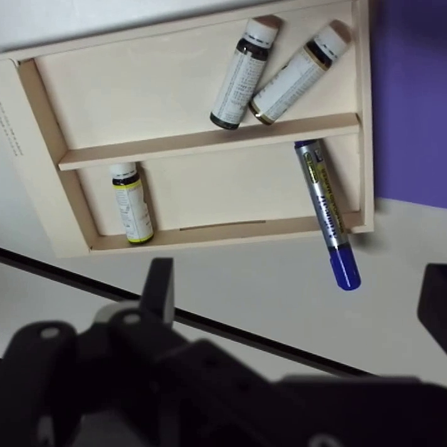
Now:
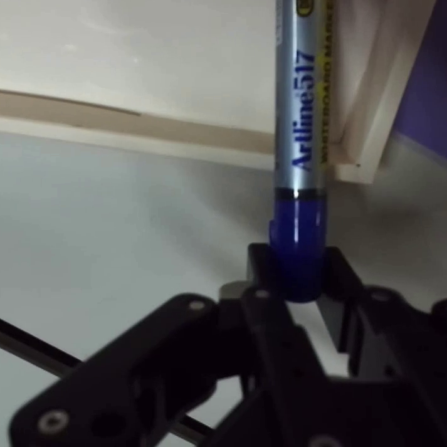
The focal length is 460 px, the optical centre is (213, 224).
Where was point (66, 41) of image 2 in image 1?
[229, 201]
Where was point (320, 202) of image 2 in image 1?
[347, 248]
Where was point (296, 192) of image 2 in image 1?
[336, 247]
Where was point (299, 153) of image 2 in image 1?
[331, 232]
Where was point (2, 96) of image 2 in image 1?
[208, 229]
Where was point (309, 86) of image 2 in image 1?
[330, 207]
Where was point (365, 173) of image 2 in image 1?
[369, 227]
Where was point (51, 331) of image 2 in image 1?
[245, 324]
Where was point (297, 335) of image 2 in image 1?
on the gripper
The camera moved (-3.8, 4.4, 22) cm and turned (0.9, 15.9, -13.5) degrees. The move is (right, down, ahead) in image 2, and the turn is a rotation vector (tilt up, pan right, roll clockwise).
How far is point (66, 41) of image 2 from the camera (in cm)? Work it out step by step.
Same point in image 1: (229, 201)
Lens distortion: small
With the camera's turn undone = (229, 201) rotated by (-0.9, -15.9, 13.5) degrees = (105, 197)
Disparity in y = 197 − 41 = 156 px
Pixels from centre = 197 − 224 = -27 px
Depth = (focal length × move down − pixels from centre × move ahead) / disparity = (460 × 4.4 − (-27) × 22) / 156 = (2024 − (-594)) / 156 = 2618 / 156 = 16.8 cm
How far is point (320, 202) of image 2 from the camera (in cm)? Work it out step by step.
Same point in image 1: (347, 248)
Lens distortion: small
With the camera's turn undone = (347, 248) rotated by (-0.9, -15.9, 13.5) degrees = (207, 269)
Disparity in x = 207 − 320 = -113 px
Pixels from centre = 207 − 213 = -6 px
Depth = (focal length × move right − pixels from centre × move ahead) / disparity = (460 × (-3.8) − (-6) × 22) / (-113) = (-1748 − (-132)) / (-113) = -1616 / (-113) = 14.3 cm
